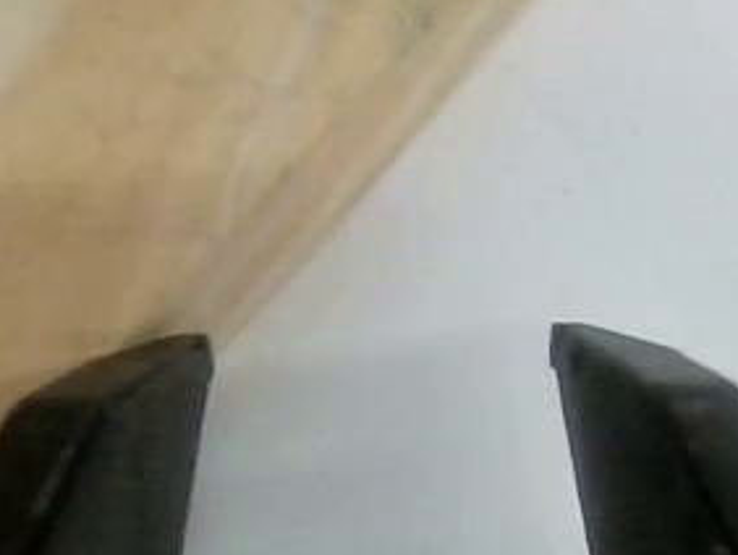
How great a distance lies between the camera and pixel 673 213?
0.425 ft

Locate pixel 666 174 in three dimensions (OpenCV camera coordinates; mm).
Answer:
(50, -17, 131)

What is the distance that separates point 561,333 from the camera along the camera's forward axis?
89 mm

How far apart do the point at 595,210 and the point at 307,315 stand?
0.05m

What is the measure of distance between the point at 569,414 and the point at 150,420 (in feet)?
0.15

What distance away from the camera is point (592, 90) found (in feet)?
0.43

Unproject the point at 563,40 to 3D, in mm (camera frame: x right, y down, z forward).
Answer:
(33, -40, 132)

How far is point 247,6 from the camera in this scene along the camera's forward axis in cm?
11.3

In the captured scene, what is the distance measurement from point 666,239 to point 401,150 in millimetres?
46

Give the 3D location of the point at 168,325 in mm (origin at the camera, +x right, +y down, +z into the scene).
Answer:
(-25, 6, 100)

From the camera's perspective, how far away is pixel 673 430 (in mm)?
69

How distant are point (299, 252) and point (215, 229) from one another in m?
0.01

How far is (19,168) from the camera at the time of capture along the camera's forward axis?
100 mm

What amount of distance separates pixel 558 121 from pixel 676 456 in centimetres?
7.3

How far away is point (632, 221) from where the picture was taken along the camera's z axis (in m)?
0.13

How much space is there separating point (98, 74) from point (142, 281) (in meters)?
0.03

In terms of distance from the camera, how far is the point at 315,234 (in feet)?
0.38

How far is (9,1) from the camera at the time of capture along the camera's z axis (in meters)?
0.11
